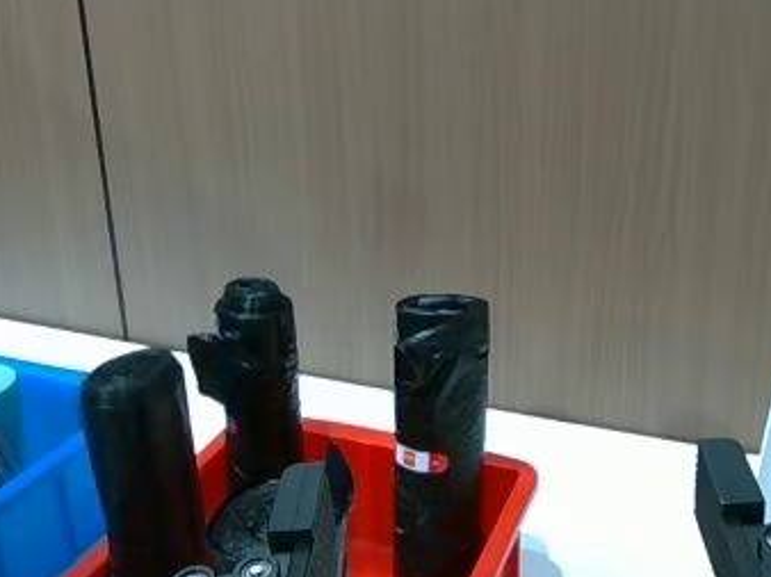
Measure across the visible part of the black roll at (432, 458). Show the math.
True span ≈ 4.0 cm
Edge pixels: (398, 458), (480, 458)
Span in pixels = 480 - 398 = 82 px
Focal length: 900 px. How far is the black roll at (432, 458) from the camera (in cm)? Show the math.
Depth = focal length · true span / span in pixels = 900 · 4.0 / 82 = 43.9 cm
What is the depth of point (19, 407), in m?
0.525
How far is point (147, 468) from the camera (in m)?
0.364
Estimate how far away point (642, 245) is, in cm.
59.1
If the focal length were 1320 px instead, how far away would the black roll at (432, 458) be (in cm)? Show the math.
Depth = focal length · true span / span in pixels = 1320 · 4.0 / 82 = 64.4 cm
